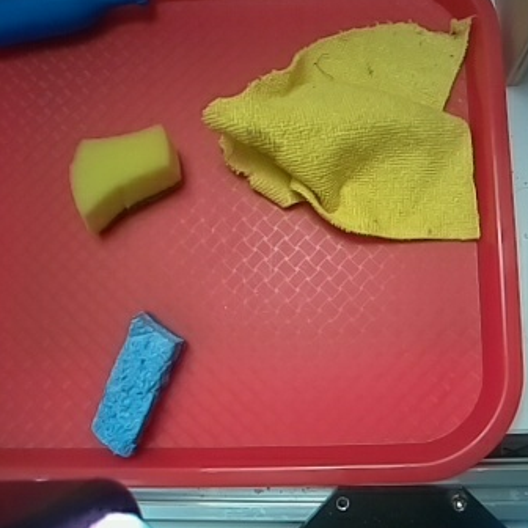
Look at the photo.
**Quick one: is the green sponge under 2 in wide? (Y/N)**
Y

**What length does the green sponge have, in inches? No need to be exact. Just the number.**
2

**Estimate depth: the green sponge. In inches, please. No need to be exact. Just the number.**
10

